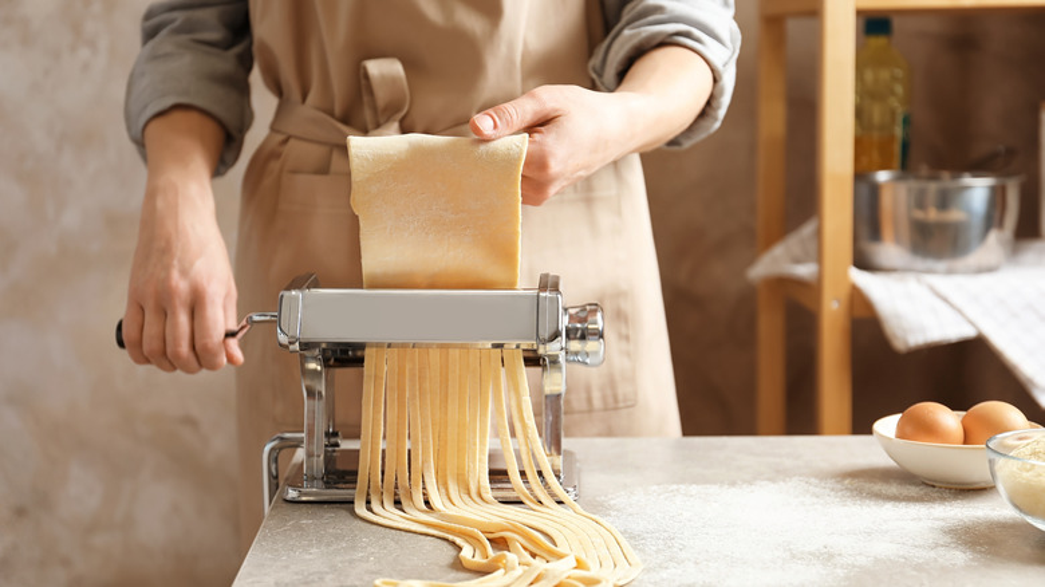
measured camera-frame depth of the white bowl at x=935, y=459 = 1312 millimetres
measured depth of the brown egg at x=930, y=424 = 1333 millimetres
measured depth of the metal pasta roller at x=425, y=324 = 1235 millimetres
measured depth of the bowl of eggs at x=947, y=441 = 1323 millimetres
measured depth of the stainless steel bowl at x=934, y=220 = 2068 millimetres
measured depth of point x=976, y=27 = 2442 millimetres
